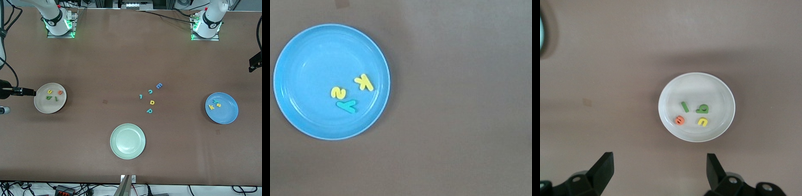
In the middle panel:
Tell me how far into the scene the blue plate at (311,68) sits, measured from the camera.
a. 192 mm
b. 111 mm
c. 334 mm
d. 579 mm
d
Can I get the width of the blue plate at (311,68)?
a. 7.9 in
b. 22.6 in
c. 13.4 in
a
